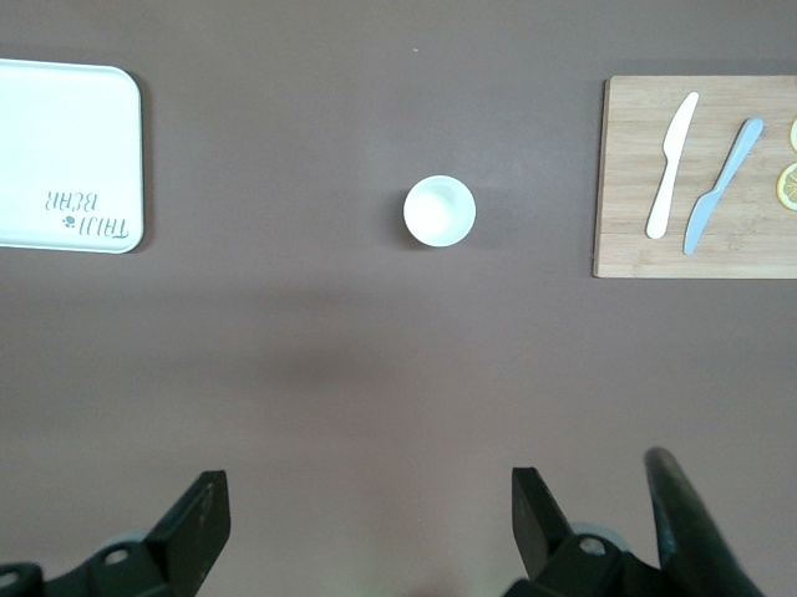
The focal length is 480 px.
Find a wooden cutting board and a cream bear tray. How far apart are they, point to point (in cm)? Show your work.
Wooden cutting board: pixel (697, 187), depth ≈ 57.8 cm
Cream bear tray: pixel (69, 156), depth ≈ 58.9 cm
Gap across the image ≈ 77.0 cm
Depth gap = 58.9 − 57.8 = 1.1 cm
Distance = √(gap across the image² + depth gap²) = √(77.0² + 1.1²) = 77.0 cm
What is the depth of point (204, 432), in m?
0.65
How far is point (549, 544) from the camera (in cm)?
11.3
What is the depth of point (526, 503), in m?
0.13
